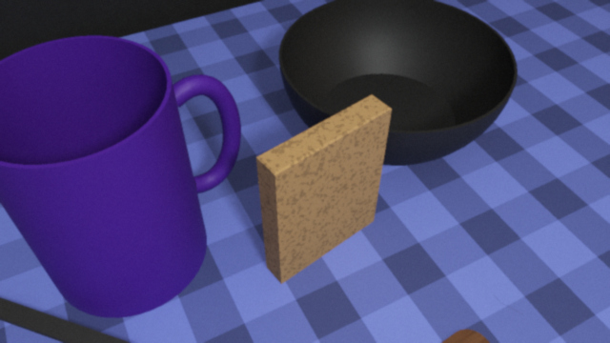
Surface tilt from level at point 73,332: 0°
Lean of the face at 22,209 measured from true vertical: 0°
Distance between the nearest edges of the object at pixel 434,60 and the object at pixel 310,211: 0.5 inches
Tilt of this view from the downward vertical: 43°
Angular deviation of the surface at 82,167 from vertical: 0°
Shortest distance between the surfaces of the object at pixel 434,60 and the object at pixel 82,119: 1.7 inches
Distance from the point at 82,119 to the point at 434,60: 9.8 inches
